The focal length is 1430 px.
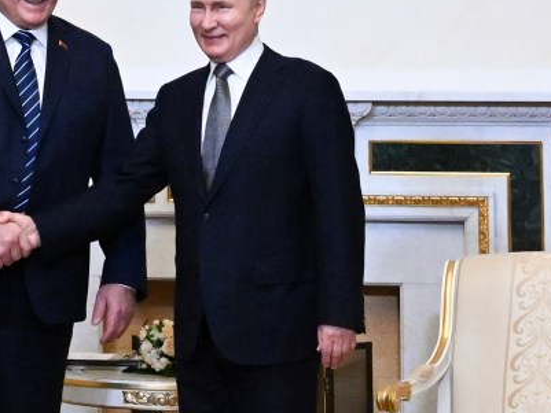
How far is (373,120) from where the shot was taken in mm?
4887

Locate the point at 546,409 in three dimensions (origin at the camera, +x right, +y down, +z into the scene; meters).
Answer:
(0.76, 0.57, 4.04)

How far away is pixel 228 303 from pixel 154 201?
1776mm

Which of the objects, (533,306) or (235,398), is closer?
(235,398)

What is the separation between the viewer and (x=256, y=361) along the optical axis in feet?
10.5

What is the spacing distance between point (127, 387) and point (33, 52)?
0.98 metres

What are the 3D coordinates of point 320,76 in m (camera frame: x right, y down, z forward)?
(0.11, -0.30, 3.36)

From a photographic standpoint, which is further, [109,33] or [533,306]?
[109,33]

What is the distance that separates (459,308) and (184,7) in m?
1.62

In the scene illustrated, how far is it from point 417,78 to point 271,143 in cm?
185

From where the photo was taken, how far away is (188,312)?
3301 mm

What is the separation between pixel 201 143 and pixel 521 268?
4.20 ft

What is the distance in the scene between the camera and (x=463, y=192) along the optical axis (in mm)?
4838

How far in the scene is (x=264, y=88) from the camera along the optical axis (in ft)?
10.9

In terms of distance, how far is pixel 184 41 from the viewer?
516 centimetres

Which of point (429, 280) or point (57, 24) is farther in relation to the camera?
point (429, 280)

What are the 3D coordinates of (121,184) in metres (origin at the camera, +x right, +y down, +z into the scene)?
(-0.38, -0.05, 3.53)

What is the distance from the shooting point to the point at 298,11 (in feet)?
16.8

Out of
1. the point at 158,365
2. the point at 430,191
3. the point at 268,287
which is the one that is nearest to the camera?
the point at 268,287

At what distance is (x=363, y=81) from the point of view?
16.6 ft

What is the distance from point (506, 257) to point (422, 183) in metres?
0.66

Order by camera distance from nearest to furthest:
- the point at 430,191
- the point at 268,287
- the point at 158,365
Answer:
the point at 268,287 < the point at 158,365 < the point at 430,191

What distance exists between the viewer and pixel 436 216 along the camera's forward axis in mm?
4858
